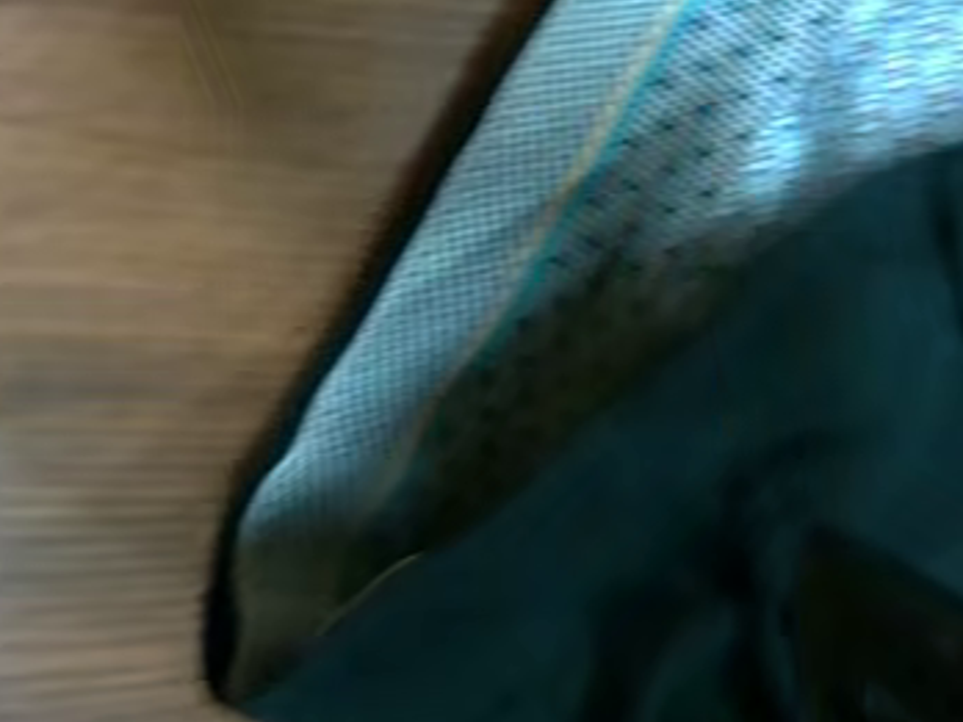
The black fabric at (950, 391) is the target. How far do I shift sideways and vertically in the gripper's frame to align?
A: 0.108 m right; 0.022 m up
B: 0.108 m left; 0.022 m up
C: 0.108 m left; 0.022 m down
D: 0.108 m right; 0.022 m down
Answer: D
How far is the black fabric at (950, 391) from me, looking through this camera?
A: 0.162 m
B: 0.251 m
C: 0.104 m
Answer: A
